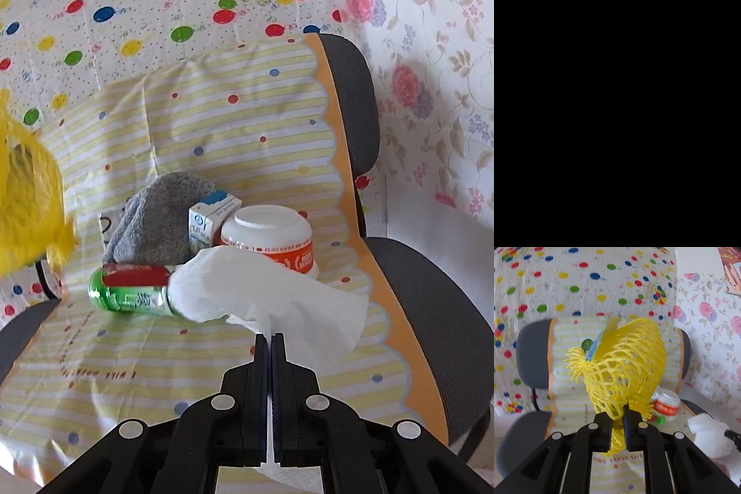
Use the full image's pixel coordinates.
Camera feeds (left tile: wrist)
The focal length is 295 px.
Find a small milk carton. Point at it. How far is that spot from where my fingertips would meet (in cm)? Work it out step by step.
Where the fingertips would meet: at (270, 352), depth ≈ 12.9 cm
Small milk carton: at (211, 223), depth ≈ 35.8 cm
Ahead = object depth - fingertip depth = 35.8 - 12.9 = 22.9 cm
Right of the fingertips ≈ -7.0 cm
Down from the fingertips ≈ -9.6 cm
Straight-line distance = sqrt(ahead^2 + right^2 + down^2) = sqrt(22.9^2 + (-7.0)^2 + (-9.6)^2) = 25.8 cm
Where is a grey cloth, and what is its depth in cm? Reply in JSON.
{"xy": [156, 223], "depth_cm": 38.7}
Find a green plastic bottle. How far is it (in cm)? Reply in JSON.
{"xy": [126, 297], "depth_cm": 34.9}
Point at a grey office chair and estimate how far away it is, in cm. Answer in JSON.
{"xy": [431, 299], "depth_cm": 28.8}
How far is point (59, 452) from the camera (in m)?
0.211
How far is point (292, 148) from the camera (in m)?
0.420
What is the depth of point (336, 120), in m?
0.396
